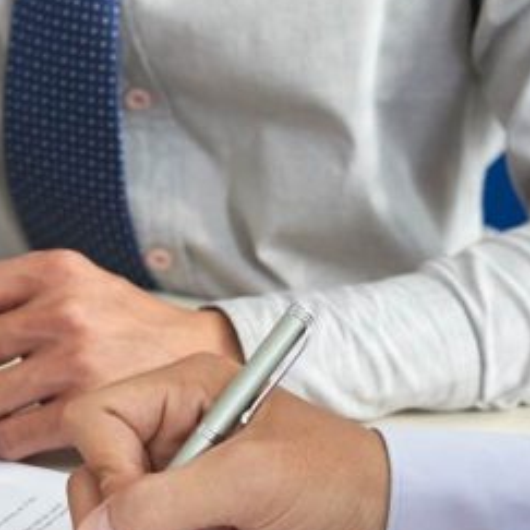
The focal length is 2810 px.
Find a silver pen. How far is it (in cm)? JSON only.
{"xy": [217, 426], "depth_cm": 92.0}
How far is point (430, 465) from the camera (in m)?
0.938
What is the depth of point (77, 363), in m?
1.056
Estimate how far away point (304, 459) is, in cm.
91.5
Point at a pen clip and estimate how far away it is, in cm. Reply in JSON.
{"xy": [275, 378], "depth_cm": 92.6}
